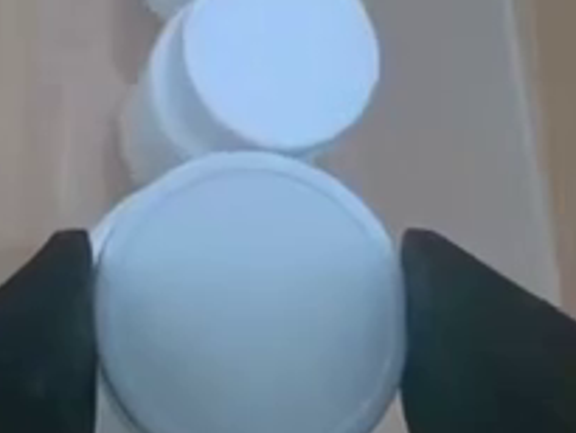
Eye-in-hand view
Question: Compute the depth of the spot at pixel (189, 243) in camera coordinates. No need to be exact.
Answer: 9 cm

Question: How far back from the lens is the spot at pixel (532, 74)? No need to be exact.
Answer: 25 cm

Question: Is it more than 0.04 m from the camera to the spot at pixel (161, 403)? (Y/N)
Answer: Y

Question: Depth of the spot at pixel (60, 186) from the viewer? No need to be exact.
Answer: 21 cm

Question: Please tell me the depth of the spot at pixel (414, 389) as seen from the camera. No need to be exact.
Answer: 9 cm

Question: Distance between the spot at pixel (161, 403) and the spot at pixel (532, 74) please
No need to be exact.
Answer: 19 cm

